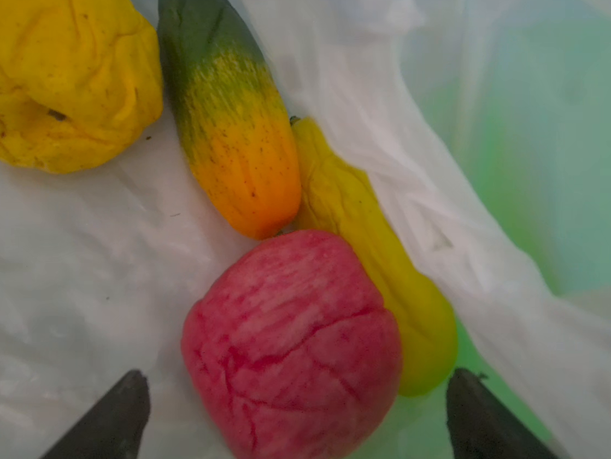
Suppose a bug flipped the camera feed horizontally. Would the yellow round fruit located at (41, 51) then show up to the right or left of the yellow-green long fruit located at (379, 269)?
right
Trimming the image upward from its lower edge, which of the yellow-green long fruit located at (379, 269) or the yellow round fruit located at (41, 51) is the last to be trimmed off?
the yellow round fruit
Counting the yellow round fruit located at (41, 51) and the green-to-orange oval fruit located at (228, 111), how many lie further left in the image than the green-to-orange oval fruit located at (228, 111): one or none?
one
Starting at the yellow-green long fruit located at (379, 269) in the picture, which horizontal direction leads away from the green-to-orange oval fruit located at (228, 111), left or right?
right
